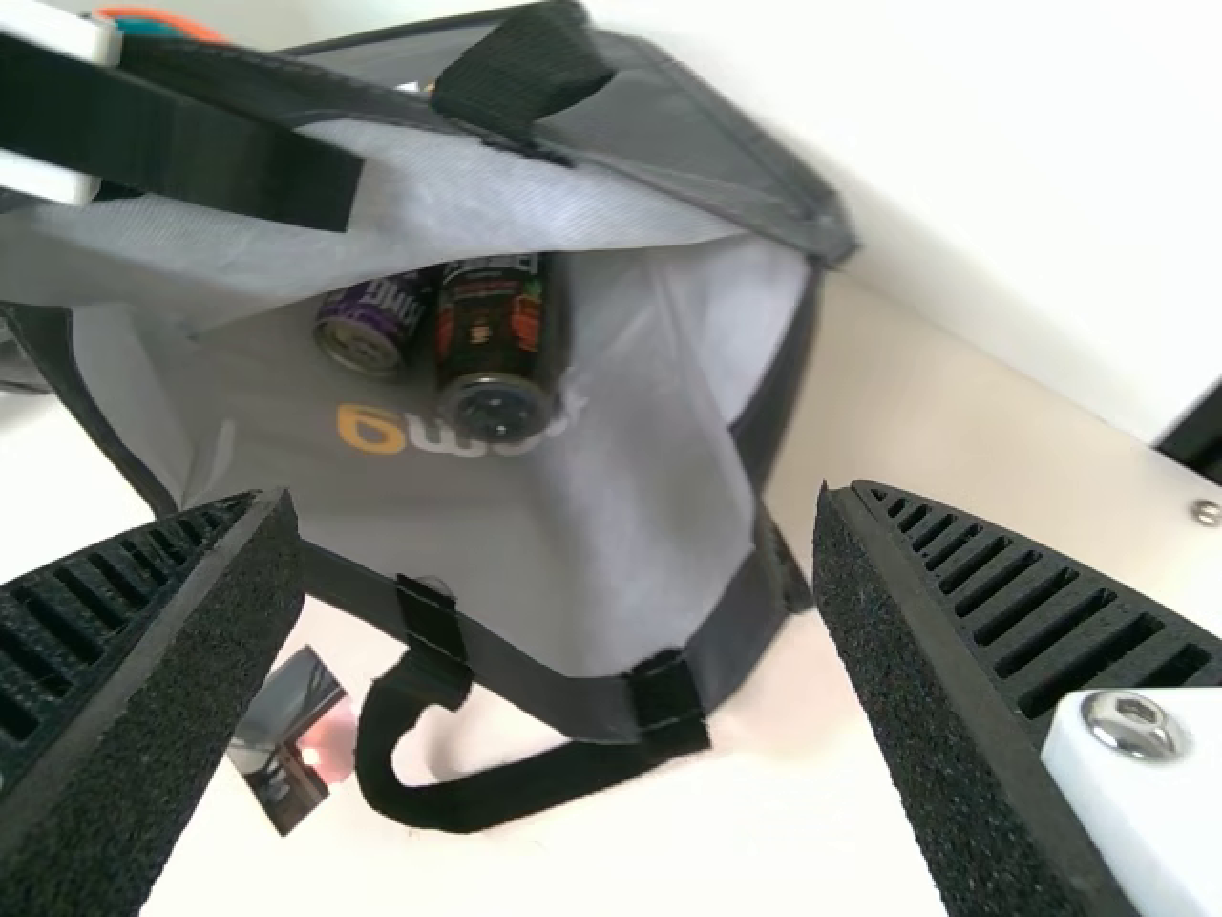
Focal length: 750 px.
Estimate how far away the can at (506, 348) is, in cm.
41.0
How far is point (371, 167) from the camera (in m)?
0.211
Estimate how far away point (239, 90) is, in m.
0.189
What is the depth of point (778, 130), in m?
0.424
